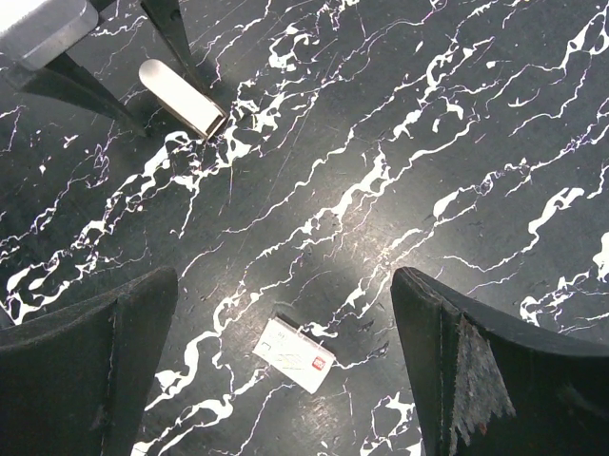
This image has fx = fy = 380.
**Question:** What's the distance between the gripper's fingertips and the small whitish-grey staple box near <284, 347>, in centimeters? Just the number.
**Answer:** 14

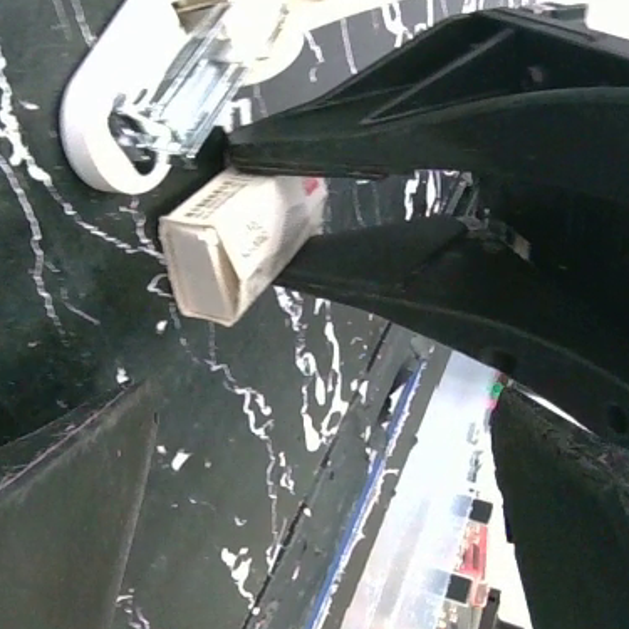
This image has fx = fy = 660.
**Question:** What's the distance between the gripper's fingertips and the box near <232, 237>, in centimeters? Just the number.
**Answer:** 4

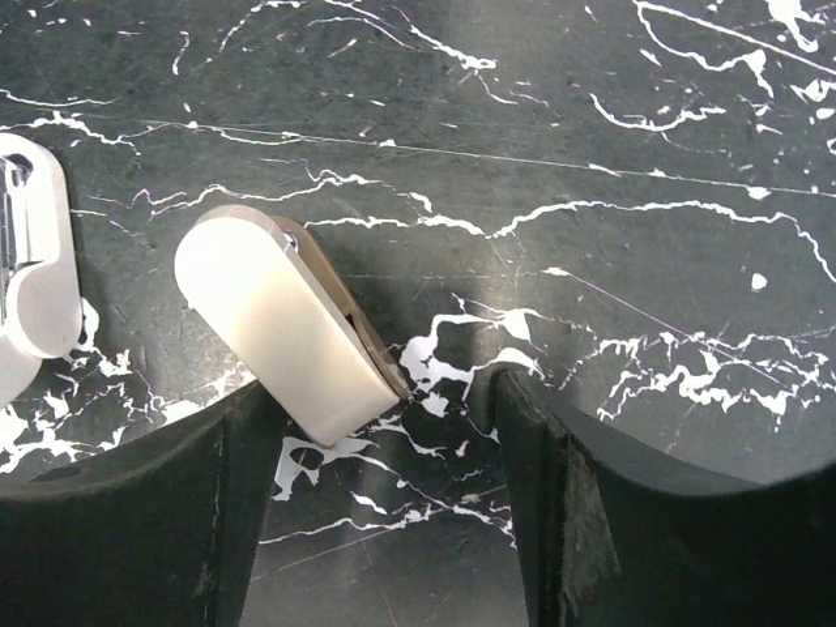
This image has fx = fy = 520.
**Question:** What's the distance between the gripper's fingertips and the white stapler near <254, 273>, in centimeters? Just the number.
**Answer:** 6

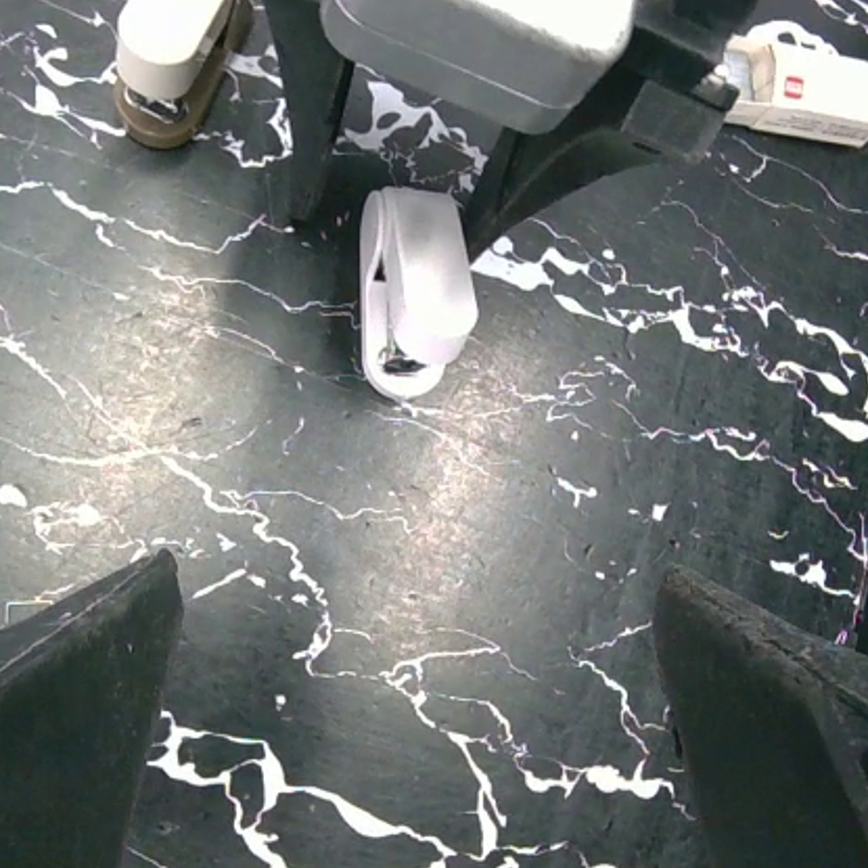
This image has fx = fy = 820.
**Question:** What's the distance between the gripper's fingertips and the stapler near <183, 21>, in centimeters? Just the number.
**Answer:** 18

